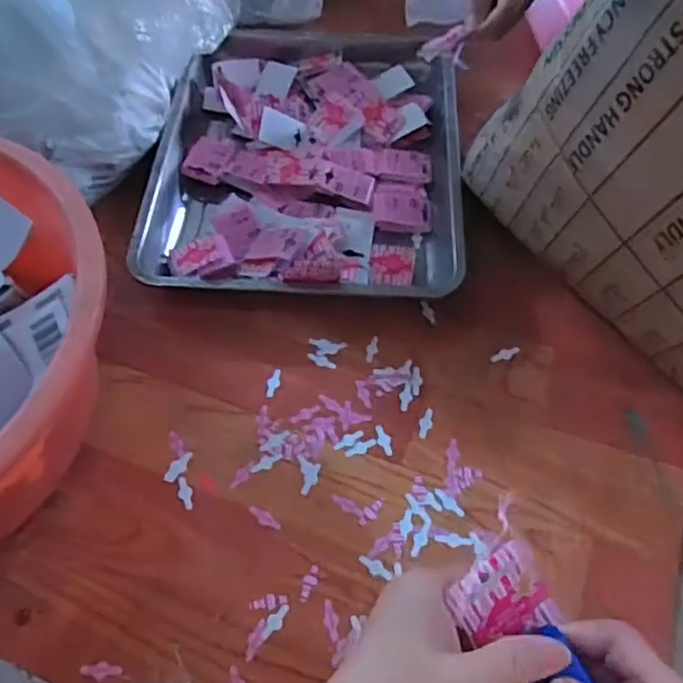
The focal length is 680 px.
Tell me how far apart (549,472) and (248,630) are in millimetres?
294

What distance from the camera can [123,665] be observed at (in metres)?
0.52

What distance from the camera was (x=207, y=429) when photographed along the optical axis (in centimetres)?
63.3

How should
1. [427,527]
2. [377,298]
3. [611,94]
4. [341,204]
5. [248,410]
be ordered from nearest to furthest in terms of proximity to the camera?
[611,94] → [427,527] → [248,410] → [377,298] → [341,204]

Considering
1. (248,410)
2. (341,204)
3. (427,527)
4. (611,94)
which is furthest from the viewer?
(341,204)

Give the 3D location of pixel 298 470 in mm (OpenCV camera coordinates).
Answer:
(-38, 116, 613)

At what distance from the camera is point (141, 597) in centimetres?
54.5

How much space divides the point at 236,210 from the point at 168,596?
41.3cm

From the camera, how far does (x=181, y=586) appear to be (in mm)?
549

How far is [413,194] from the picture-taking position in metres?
0.80

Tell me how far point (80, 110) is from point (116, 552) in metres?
0.47

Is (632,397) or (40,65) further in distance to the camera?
(40,65)

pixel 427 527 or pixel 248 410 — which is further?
pixel 248 410

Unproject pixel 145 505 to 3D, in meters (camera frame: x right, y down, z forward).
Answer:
(-0.168, 0.141, 0.587)

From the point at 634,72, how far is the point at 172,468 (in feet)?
1.58

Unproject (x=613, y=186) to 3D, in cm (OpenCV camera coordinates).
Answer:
(21.4, -12.2, 53.9)

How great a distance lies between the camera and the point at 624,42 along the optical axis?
1.530 feet

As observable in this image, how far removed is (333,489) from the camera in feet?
1.98

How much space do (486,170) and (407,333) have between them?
7.43 inches

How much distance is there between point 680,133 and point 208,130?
584 millimetres

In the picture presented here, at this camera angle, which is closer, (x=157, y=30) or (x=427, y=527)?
(x=427, y=527)

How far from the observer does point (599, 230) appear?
57.9 cm

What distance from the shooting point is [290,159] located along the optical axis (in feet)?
2.66
